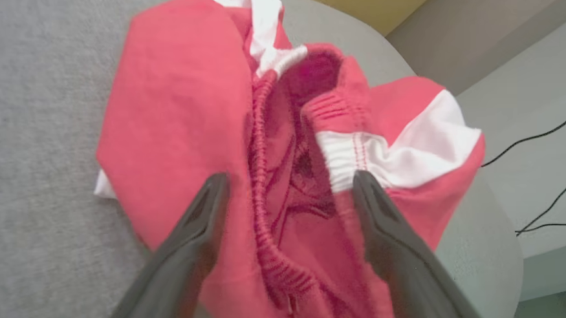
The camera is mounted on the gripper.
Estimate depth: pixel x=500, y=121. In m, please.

0.753 m

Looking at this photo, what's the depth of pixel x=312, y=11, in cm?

44.3 cm

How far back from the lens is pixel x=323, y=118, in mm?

113 mm

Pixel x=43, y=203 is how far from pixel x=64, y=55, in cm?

7.8 cm

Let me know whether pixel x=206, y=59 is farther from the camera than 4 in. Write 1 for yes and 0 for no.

1

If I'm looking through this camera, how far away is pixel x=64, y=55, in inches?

6.0 in

